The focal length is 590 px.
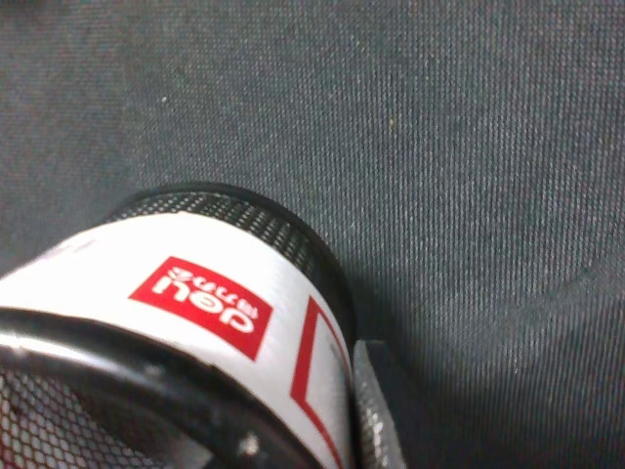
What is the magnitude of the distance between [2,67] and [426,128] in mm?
163

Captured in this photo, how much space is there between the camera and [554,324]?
0.195 m

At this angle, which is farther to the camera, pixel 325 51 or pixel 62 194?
pixel 62 194

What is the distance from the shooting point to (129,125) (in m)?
0.221

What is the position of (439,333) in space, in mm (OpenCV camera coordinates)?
(44, 34, 207)

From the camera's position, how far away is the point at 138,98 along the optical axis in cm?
21.7

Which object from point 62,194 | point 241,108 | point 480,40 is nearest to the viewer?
point 480,40

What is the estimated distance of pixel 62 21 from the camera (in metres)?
0.219

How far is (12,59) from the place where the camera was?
9.00 inches

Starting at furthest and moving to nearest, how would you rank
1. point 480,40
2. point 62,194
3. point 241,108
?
point 62,194, point 241,108, point 480,40

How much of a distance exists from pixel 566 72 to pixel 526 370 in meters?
0.097

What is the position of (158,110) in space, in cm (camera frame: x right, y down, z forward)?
(-5.6, -4.5, 21.6)

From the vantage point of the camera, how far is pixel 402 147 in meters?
0.195

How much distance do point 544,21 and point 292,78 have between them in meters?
0.079

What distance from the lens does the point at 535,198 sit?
0.187 m

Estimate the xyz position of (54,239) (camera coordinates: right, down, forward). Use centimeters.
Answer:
(-10.7, 0.2, 24.6)

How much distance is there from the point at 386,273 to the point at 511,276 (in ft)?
0.134

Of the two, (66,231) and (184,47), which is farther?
(66,231)

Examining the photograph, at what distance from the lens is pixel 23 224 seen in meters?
0.247

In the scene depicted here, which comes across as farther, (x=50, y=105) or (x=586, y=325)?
(x=50, y=105)

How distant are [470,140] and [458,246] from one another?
0.035 m

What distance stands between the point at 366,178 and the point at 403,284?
0.039 m

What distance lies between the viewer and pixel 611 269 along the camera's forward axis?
0.186 m
